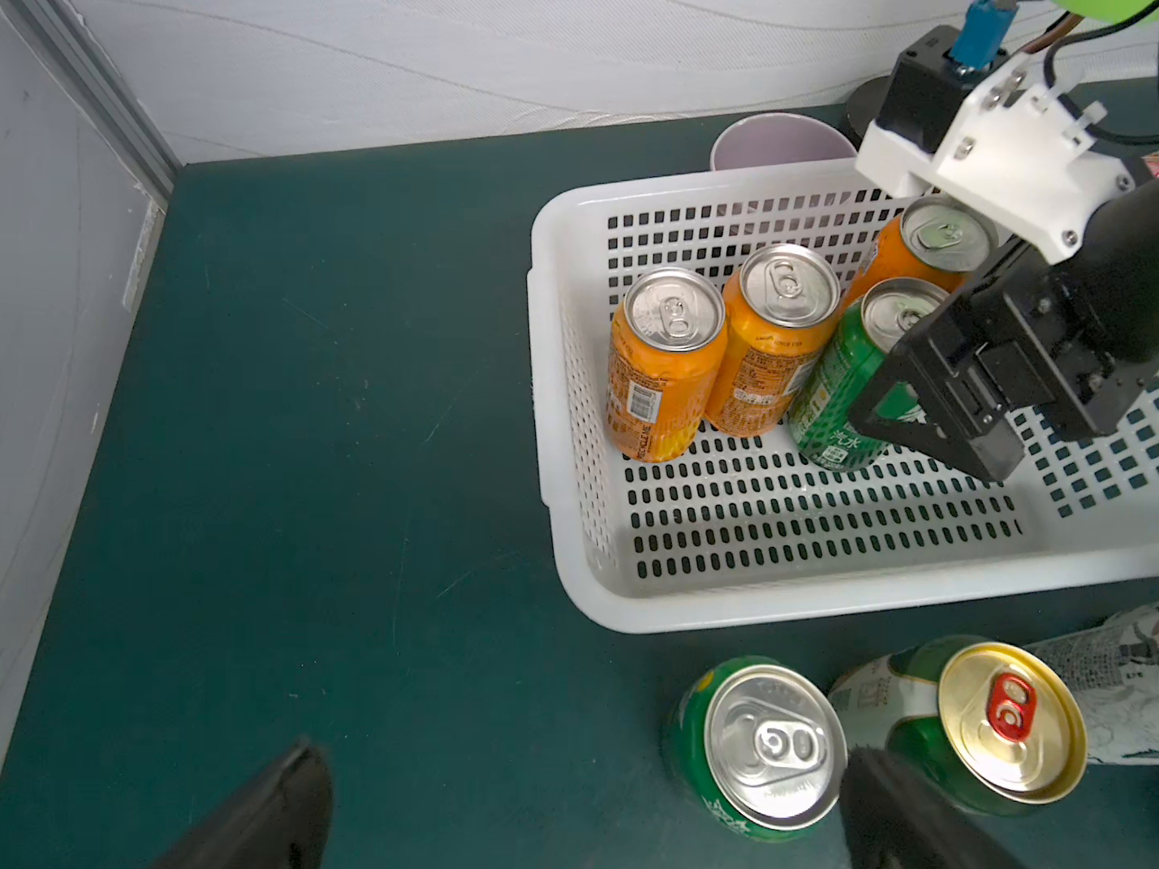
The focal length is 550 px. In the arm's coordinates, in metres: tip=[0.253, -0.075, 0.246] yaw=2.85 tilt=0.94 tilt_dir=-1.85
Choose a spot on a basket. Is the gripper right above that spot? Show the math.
Basket: at (911, 582)
Going straight down, the gripper lands at: (595, 769)
Gap right in the image ≈ 0.141 m
Gap up in the image ≈ 0.069 m
Image right, in the arm's axes = (cos(yaw), sin(yaw)) = (cos(2.85), sin(2.85)) = (-0.958, 0.287)
Image up, in the arm's axes = (-sin(yaw), cos(yaw)) = (-0.287, -0.958)
Move = gap right × image right + gap up × image up = 0.141 × (-0.958, 0.287) + 0.069 × (-0.287, -0.958) = (-0.155, -0.026) m
Target = tip + move = (0.253, -0.075) + (-0.155, -0.026) = (0.098, -0.101) m
Distance to move = √((-0.155)² + (-0.026)²) = 0.157 m
Lined up (within 0.02 m)? 0.157 ≥ 0.02, so no
